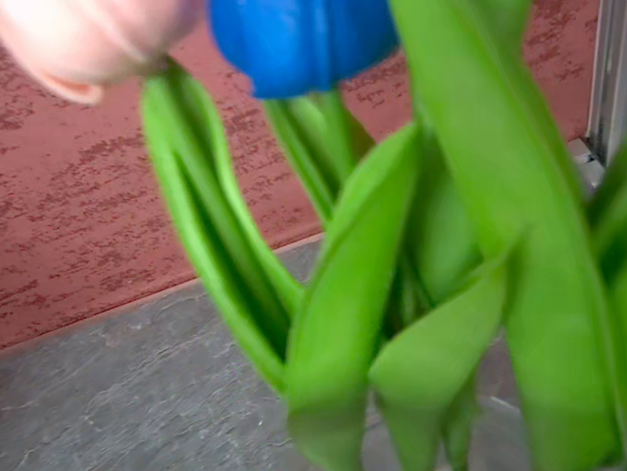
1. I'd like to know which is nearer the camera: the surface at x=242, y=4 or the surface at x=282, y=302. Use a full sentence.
Looking at the surface at x=242, y=4 and the surface at x=282, y=302, the camera sits closer to the surface at x=242, y=4.
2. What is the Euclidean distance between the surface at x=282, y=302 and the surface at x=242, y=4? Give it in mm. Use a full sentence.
The direct distance between the surface at x=282, y=302 and the surface at x=242, y=4 works out to 55 mm.
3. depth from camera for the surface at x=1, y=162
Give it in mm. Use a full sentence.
The surface at x=1, y=162 appears at a camera distance of 385 mm.
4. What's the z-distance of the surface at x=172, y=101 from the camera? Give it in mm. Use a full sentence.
The photo places the surface at x=172, y=101 at a depth of 96 mm.
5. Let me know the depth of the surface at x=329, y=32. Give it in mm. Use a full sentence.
The surface at x=329, y=32 lies at roughly 83 mm from the camera.
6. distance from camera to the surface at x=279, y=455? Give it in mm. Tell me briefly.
The scene depth at the surface at x=279, y=455 is 334 mm.
